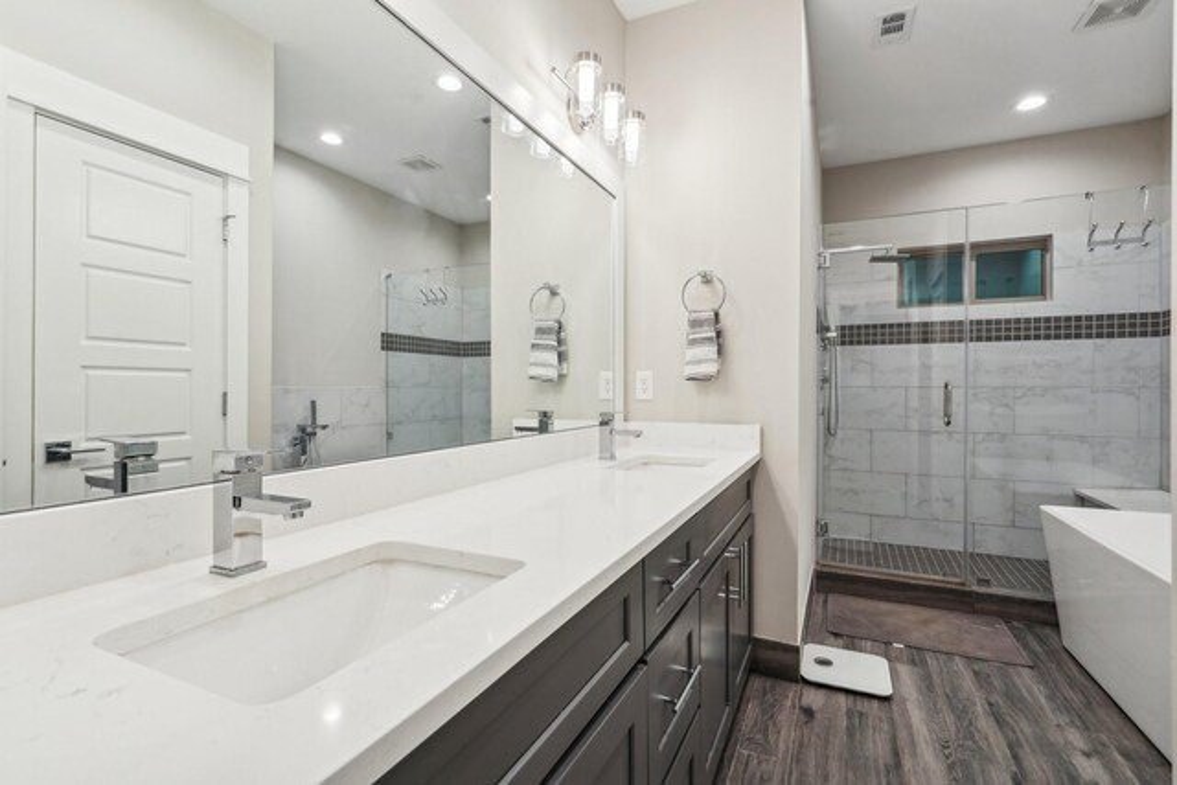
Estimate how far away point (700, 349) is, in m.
2.260
